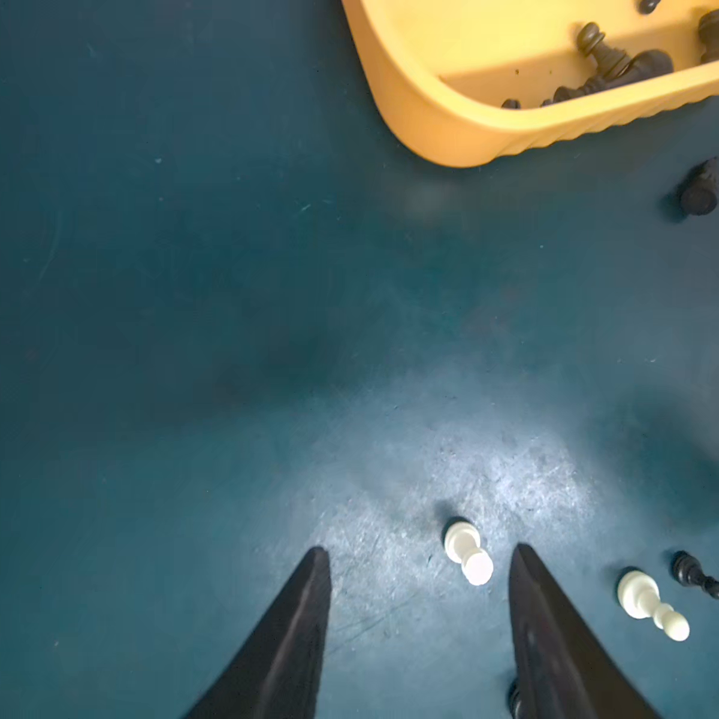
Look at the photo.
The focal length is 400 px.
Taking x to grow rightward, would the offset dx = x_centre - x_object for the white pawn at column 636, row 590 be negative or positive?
negative
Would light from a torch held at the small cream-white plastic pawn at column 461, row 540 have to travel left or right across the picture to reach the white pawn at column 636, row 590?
right
